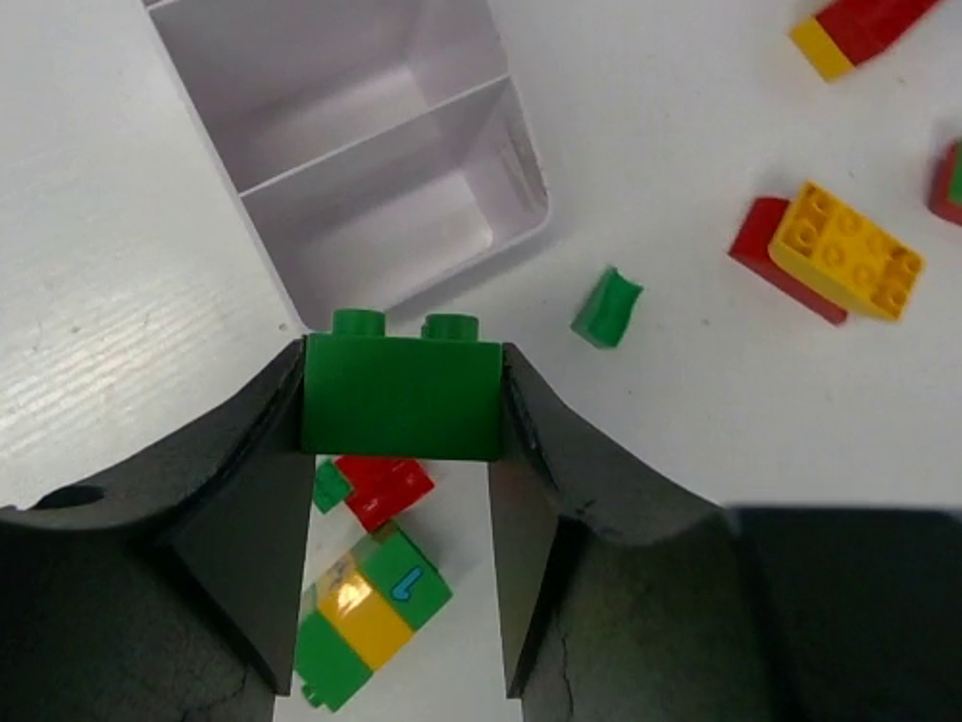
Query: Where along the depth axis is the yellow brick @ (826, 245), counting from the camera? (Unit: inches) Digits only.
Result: 12.1
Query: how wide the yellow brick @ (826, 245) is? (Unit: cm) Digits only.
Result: 3.5
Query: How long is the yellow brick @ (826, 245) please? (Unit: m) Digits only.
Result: 0.061
